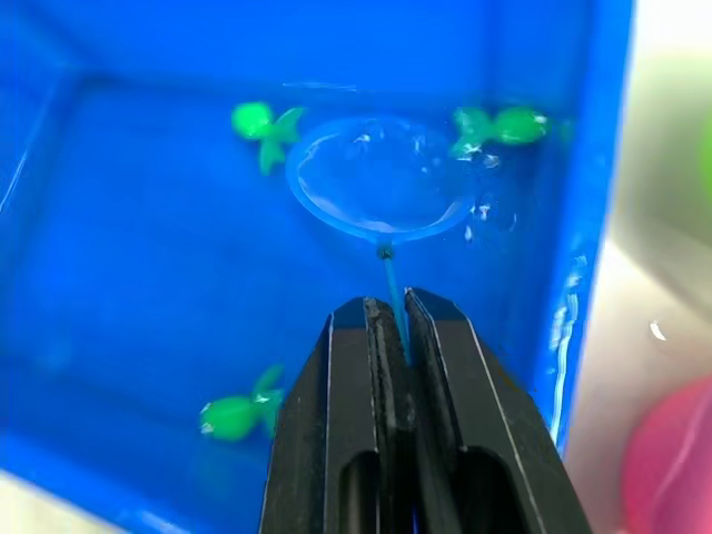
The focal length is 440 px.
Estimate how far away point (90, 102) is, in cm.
22.7
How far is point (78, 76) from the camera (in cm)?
22.5
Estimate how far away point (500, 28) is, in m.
0.14
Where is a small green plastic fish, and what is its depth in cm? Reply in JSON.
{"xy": [515, 125], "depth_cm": 16.8}
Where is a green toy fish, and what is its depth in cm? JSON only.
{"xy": [253, 117], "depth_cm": 18.9}
